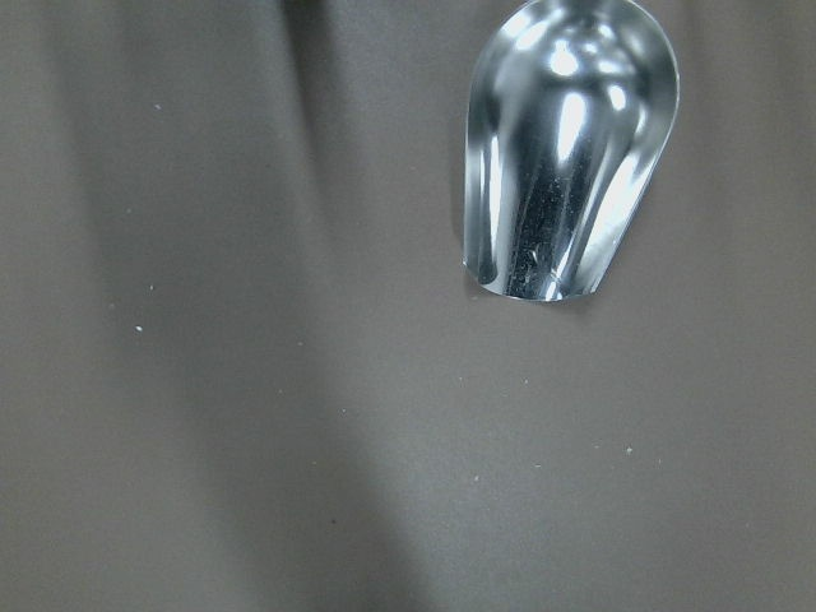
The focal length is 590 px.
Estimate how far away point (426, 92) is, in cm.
30.9
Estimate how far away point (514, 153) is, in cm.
28.7
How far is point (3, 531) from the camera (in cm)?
32.8
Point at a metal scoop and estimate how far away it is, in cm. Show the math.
Position in the image: (570, 117)
Endpoints: (467, 148), (661, 151)
Span in the image = √((661 - 467)² + (151 - 148)²) = 194 px
Physical span ≈ 9.3 cm
Depth = focal length × physical span / span in the image = 590 × 9.3 / 194 = 28.3 cm
